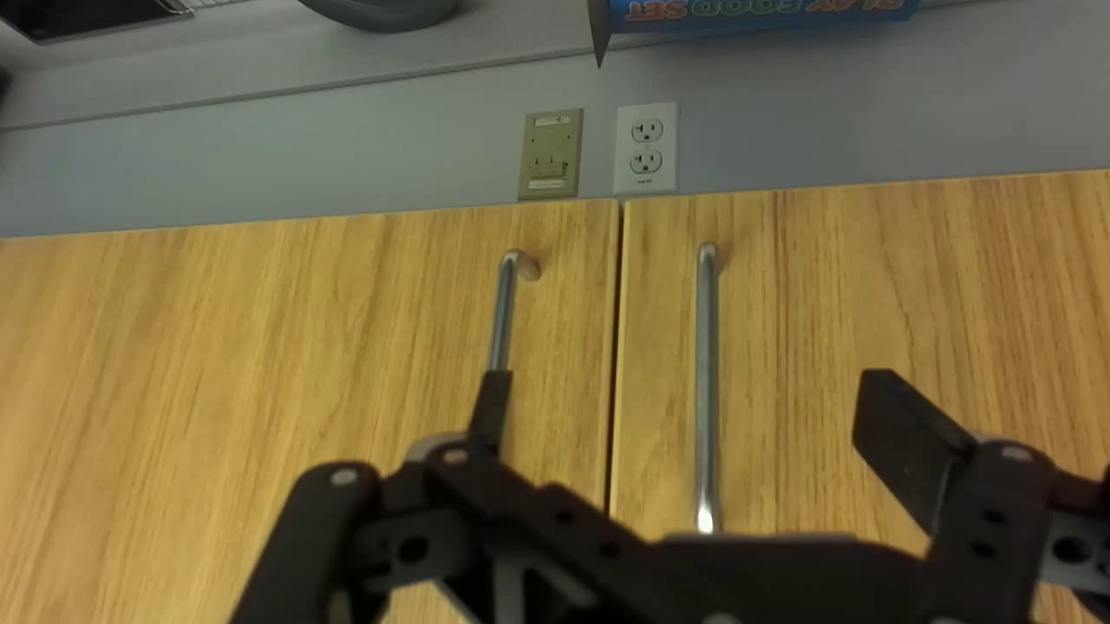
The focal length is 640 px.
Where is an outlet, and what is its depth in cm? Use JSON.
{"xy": [645, 161], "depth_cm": 68.5}
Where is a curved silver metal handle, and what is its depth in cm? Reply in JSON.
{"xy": [707, 436], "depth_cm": 21.1}
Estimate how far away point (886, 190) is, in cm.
25.3
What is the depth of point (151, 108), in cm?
96.2
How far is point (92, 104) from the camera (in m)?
1.01
